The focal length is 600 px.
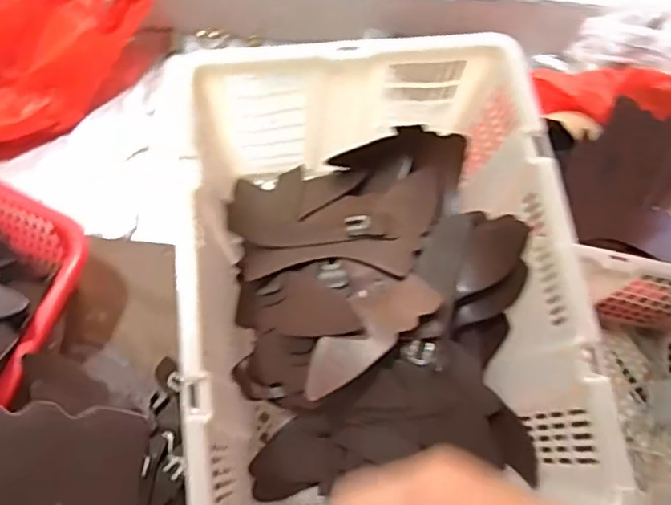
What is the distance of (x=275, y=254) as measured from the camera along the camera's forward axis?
56.4 cm

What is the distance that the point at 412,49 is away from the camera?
50.6 cm

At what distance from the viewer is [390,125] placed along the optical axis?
60.4cm

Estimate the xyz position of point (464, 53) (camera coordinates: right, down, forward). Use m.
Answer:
(0.110, -0.171, 0.515)

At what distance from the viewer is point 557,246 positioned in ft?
1.538

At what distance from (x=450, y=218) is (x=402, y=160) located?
0.100 metres

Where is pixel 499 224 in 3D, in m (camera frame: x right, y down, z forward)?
(0.142, -0.025, 0.528)

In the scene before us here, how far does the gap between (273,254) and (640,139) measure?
492mm

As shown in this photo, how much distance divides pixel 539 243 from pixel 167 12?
67.1cm

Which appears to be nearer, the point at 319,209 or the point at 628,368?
the point at 319,209

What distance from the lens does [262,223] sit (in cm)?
59.5

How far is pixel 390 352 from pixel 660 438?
1.487 feet

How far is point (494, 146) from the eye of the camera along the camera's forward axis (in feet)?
1.804

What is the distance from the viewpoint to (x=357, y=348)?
0.494m

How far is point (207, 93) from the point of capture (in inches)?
19.65

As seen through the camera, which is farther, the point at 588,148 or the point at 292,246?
the point at 588,148

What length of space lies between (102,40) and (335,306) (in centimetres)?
54.0

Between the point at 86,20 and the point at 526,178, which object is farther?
the point at 86,20

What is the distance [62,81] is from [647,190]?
78.1 cm

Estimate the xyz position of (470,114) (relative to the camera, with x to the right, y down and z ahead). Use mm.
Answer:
(130, -134, 584)

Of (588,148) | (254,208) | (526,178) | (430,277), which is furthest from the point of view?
(588,148)

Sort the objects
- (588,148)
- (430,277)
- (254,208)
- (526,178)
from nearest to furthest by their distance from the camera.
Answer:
(526,178) < (430,277) < (254,208) < (588,148)

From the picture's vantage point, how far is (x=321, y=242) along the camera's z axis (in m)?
0.562
